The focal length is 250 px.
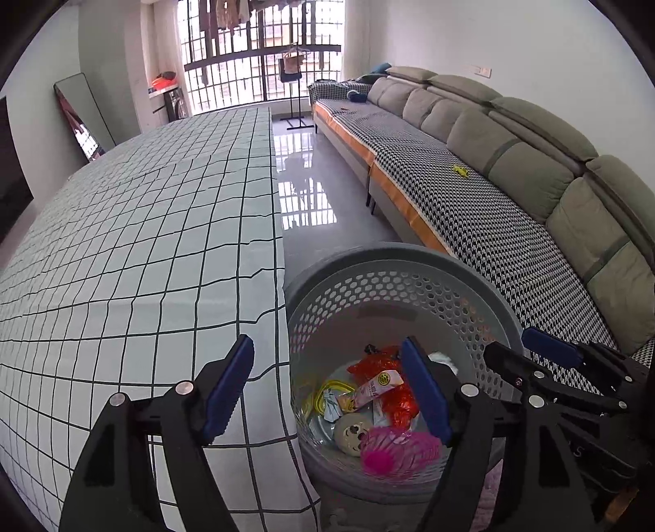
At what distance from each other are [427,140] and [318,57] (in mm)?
2883

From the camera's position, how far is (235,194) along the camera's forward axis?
0.311 m

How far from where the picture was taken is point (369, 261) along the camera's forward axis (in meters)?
0.288

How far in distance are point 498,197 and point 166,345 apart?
4.092ft

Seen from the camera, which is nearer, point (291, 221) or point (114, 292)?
point (114, 292)

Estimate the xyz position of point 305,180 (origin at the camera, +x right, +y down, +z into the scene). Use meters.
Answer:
(-0.179, -0.732, 1.860)

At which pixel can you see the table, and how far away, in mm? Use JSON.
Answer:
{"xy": [135, 246], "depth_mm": 250}

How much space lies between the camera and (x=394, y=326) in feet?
1.193

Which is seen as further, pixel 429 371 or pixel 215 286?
pixel 215 286

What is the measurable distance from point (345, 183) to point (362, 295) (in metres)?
1.657

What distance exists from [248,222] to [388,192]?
0.939 meters

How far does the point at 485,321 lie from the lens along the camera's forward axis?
251mm

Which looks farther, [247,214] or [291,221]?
[291,221]

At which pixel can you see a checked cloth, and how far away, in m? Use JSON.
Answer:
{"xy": [172, 197], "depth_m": 0.322}

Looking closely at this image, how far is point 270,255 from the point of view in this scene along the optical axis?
0.234 metres

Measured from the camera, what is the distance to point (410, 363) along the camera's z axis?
0.099 meters

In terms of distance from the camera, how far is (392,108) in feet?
6.045

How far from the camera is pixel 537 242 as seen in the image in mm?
725

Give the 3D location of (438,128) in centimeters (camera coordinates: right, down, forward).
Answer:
(74.1, -97.8, 136.0)
